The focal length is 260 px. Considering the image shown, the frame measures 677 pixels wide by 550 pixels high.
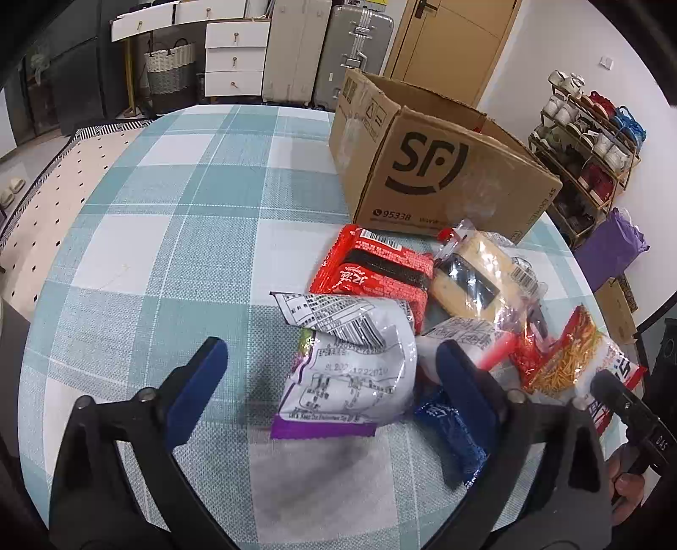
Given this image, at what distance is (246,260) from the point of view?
0.213 metres

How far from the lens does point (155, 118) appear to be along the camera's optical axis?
56.47 inches

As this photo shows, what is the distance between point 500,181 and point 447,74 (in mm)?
2969

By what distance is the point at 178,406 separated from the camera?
0.064 meters

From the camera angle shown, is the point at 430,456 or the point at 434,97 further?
the point at 434,97

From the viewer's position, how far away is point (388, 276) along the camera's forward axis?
0.196 m

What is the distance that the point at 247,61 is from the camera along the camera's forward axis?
4.430 feet

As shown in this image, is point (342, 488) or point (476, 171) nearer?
point (342, 488)

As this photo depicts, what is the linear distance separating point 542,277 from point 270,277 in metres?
0.401

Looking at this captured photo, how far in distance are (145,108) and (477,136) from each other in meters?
2.425

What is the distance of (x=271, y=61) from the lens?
4.547 ft

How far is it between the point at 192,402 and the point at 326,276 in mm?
139

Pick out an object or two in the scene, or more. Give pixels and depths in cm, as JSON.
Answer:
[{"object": "counter", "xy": [191, 212], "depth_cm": 23.2}, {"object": "cardboard box", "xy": [444, 169], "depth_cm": 20.0}, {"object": "purple-edged packet", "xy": [351, 372], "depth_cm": 11.6}]

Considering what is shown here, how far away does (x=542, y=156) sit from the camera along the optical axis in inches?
60.81

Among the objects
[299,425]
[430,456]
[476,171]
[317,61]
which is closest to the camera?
[299,425]

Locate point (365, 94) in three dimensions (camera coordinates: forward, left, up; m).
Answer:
(0.219, -0.035, 0.173)

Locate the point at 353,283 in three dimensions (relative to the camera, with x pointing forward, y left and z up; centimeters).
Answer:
(19.1, -1.6, -1.2)

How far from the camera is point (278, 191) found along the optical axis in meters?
0.275
